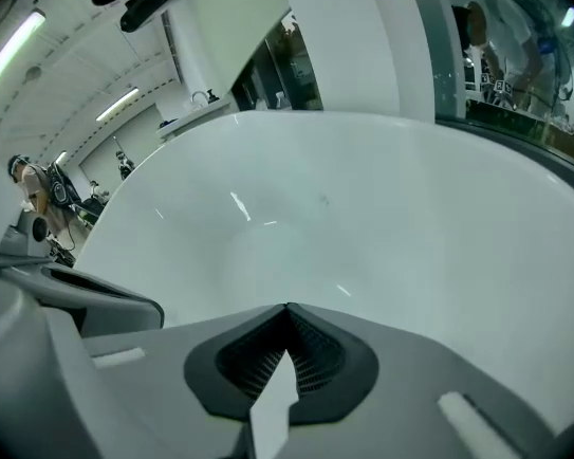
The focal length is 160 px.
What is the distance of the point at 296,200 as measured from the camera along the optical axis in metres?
0.57

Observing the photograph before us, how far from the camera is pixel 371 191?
0.26 metres

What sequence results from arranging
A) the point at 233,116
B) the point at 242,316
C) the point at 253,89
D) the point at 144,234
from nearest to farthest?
the point at 242,316 → the point at 144,234 → the point at 233,116 → the point at 253,89

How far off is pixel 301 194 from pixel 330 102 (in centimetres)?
28.0

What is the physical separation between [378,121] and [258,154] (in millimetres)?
547

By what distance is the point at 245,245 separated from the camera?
0.74 metres

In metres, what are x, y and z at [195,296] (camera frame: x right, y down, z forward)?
(-0.326, 0.239, 0.499)

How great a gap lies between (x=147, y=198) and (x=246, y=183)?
456 millimetres

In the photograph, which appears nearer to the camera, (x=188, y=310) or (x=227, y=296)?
(x=188, y=310)

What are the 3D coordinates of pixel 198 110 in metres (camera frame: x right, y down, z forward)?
(-0.552, -0.737, 0.777)

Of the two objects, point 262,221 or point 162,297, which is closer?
point 162,297

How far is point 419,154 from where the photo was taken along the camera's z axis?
0.497 ft

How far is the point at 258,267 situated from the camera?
631 mm

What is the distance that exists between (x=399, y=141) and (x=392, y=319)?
350 millimetres

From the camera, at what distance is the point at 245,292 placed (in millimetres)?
568

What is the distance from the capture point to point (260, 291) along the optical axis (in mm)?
553

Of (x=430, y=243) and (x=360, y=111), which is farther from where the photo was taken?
(x=360, y=111)

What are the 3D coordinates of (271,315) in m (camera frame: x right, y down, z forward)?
(-0.010, 0.052, 0.090)

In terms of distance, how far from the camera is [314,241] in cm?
55.0

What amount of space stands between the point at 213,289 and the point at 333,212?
548mm

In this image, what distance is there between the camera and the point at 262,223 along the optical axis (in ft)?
2.56

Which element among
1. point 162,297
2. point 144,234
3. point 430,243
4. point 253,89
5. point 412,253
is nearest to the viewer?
point 430,243

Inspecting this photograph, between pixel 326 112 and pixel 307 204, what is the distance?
28.3 centimetres
